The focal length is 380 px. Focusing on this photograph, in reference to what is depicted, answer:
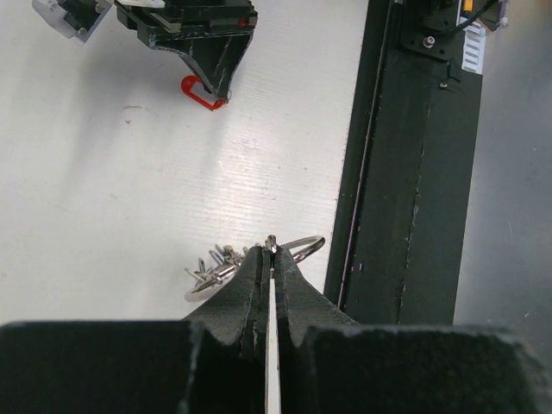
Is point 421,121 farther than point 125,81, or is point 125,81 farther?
point 421,121

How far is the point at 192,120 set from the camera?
0.394m

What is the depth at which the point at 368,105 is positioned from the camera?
435 mm

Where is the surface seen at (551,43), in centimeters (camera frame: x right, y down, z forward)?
(36.6, -21.7, 49.1)

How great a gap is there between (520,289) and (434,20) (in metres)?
0.338

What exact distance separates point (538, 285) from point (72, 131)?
1.788 ft

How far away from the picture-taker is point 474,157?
446 mm

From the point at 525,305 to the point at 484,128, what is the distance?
215 millimetres

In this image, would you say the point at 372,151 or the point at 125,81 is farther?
the point at 372,151

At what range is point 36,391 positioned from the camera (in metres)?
0.030

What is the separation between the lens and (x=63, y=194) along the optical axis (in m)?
0.363

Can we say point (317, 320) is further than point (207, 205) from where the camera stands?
No

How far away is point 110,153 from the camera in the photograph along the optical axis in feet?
1.232

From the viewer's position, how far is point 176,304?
1.201ft

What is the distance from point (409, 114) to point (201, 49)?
0.252m

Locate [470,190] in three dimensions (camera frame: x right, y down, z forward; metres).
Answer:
(0.230, -0.020, 0.439)

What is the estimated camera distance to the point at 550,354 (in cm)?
42.7

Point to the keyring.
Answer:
(213, 272)
